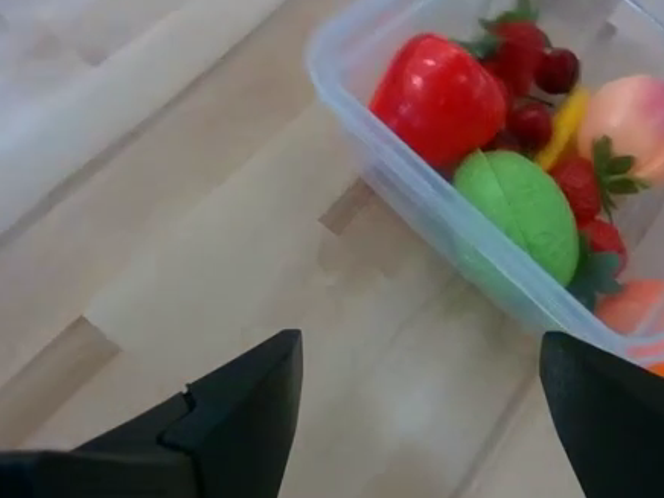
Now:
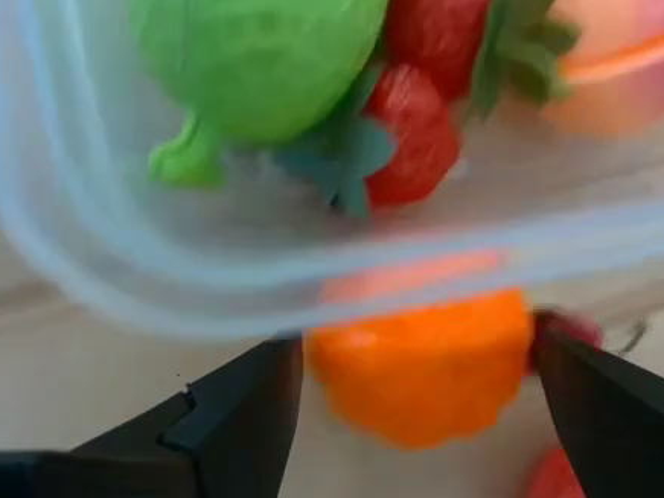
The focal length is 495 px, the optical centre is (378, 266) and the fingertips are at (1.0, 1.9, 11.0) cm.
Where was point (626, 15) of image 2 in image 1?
[649, 141]
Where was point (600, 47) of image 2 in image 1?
[646, 157]
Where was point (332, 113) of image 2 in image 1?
[579, 258]
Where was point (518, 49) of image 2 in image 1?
[609, 179]
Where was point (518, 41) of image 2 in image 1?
[608, 176]
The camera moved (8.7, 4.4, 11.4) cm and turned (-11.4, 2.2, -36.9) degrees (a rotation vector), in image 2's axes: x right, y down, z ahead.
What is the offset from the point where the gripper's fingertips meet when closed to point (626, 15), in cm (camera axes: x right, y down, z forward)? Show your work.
Same point in image 1: (649, 141)
Lens distortion: small
With the camera's turn undone = (649, 141) rotated by (11.4, -2.2, 36.9) degrees = (686, 231)
Disparity in y = 231 − 15 = 216 px
Pixels from centre = 231 − 266 = -35 px
Depth = (focal length × move down − pixels from centre × move ahead) / disparity = (495 × 4.4 − (-35) × 11.4) / 216 = (2178 − (-399)) / 216 = 2577 / 216 = 11.9 cm
Right of the camera = (x − centre x) × depth / focal length = (626 − 378) × 11.9 / 495 = 6.0 cm
Down from the camera = (y − centre y) × depth / focal length = (15 − 266) × 11.9 / 495 = -6.0 cm
Offset = (right, down, depth) − fingertips = (6.0, -6.0, 11.9) − (1.0, 1.9, 11.0) = (5.0, -7.9, 0.9) cm
Is that point where the fingertips would close? no
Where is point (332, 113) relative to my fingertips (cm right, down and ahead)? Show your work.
Same point in image 1: (579, 258)
Lens distortion: small
With the camera's turn undone = (579, 258) rotated by (11.4, -2.2, 36.9) degrees = (553, 282)
Disparity in x = 553 − 332 = 221 px
Pixels from centre = 553 − 378 = 175 px
Depth = (focal length × move right − pixels from centre × move ahead) / disparity = (495 × 8.7 − 175 × 11.4) / 221 = (4306.5 − 1995) / 221 = 2311.5 / 221 = 10.5 cm
Right of the camera = (x − centre x) × depth / focal length = (332 − 378) × 10.5 / 495 = -1.0 cm
Down from the camera = (y − centre y) × depth / focal length = (113 − 266) × 10.5 / 495 = -3.2 cm
Offset = (right, down, depth) − fingertips = (-1.0, -3.2, 10.5) − (1.0, 1.9, 11.0) = (-2.0, -5.1, -0.5) cm
Is that point where the fingertips would close? no
